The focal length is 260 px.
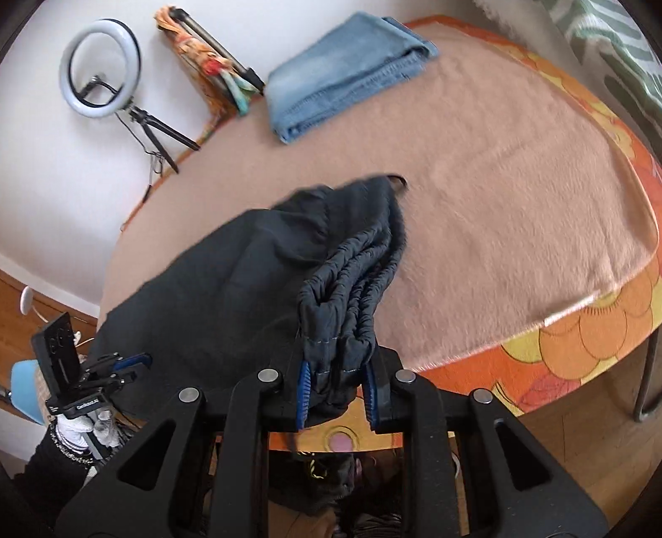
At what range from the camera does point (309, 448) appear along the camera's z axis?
0.480 ft

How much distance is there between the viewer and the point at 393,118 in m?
0.24

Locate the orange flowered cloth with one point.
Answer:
(582,332)

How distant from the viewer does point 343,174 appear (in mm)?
237

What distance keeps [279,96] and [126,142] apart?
0.55 m

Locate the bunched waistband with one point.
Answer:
(352, 281)

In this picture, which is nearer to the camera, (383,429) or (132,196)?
(383,429)

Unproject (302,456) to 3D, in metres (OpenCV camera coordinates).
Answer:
(-0.056, 0.361, 0.401)

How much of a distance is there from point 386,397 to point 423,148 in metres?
0.21

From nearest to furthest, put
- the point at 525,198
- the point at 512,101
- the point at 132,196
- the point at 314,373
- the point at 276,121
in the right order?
1. the point at 314,373
2. the point at 525,198
3. the point at 512,101
4. the point at 276,121
5. the point at 132,196

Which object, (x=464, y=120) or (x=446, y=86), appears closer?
(x=464, y=120)

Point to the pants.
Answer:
(213, 281)

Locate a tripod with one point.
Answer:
(100, 68)

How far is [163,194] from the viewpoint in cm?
51.0

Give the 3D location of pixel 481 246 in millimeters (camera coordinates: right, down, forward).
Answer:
(101, -15, 152)

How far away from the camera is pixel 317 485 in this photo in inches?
14.24

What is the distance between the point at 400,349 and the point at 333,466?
0.40 metres

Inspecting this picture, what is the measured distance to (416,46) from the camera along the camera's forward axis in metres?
0.22

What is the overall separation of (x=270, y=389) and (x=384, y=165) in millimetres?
207

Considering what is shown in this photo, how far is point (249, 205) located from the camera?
0.29m

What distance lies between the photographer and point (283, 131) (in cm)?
29.2
